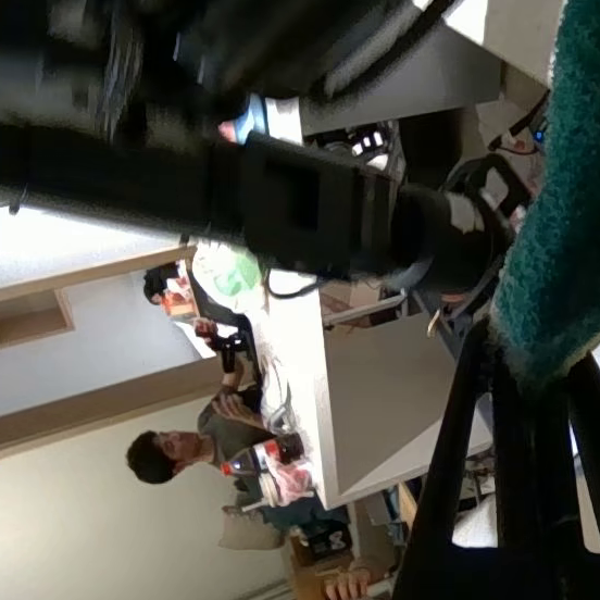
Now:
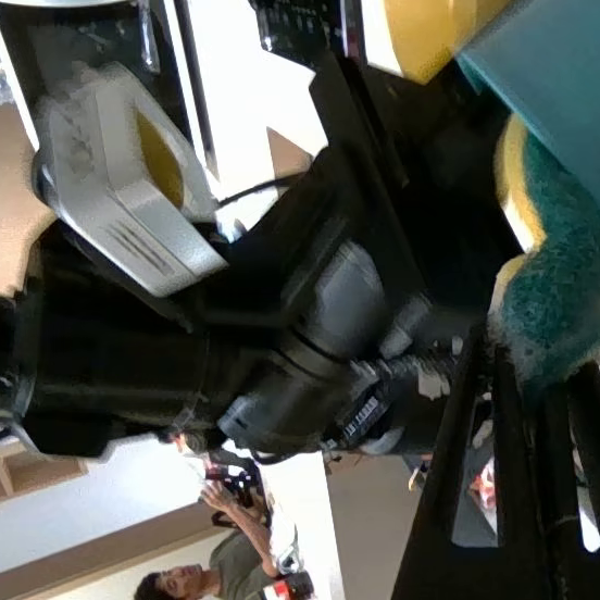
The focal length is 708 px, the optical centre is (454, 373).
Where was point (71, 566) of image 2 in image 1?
[59, 418]
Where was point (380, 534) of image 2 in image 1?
[376, 400]
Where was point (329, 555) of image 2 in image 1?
[323, 417]
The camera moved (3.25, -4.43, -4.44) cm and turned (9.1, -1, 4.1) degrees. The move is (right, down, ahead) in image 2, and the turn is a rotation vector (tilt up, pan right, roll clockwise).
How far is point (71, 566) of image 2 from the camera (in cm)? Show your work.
In image 1: (59, 418)
Lens distortion: small
With the camera's turn undone = (59, 418) rotated by (-9.1, 1, -4.1) degrees = (73, 560)
Shift in y = 560 - 566 = -6 px, too small to triangulate
Depth: about 385.6 cm
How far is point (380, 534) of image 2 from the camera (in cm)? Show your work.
In image 1: (376, 400)
Lens distortion: small
With the camera's turn undone = (376, 400) rotated by (-9.1, 1, -4.1) degrees = (393, 519)
Shift in y = 519 - 534 = -15 px
Pixels from centre = 519 - 373 = 146 px
Depth = (focal length * move down - pixels from centre * move ahead) / shift = (708 * (-4.43) - 146 * (-4.44)) / (-15) = (-3136.44 - (-648.24)) / (-15) = -2488.2 / (-15) = 165.9 cm
